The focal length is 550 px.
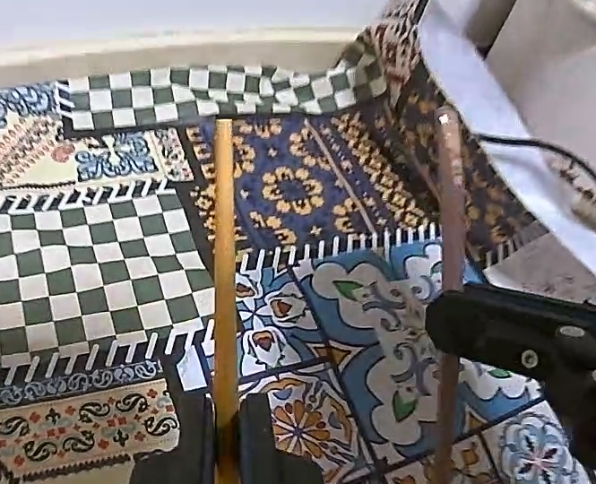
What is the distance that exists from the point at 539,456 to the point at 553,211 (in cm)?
20.7

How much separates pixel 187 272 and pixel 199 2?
20.0 centimetres

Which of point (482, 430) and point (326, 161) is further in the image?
point (326, 161)

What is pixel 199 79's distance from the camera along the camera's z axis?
1.283 ft

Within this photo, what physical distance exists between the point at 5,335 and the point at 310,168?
230 millimetres

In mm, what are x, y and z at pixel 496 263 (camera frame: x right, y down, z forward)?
(143, 14, 377)

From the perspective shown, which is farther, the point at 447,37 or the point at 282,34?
the point at 282,34

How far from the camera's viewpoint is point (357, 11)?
1.425 feet

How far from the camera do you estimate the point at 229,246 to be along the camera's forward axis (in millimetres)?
144

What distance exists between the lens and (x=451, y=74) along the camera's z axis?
37.8cm

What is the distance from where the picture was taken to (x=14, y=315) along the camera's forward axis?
252 millimetres

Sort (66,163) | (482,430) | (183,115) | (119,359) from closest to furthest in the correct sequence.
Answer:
1. (119,359)
2. (482,430)
3. (66,163)
4. (183,115)

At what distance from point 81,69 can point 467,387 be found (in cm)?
32.2

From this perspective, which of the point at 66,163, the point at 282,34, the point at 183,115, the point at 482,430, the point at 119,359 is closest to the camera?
the point at 119,359

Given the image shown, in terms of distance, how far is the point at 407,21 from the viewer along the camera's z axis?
1.153 feet

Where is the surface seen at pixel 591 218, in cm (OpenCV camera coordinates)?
(24.2, -2.2, 40.6)

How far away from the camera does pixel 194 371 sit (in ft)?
0.868

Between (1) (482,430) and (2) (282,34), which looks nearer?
(1) (482,430)

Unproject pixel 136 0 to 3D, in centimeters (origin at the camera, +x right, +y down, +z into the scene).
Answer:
(-10.5, -16.6, 33.9)

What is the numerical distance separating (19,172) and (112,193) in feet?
0.203

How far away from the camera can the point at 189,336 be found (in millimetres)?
275

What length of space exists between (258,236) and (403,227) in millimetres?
107

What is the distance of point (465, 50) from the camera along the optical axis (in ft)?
1.272
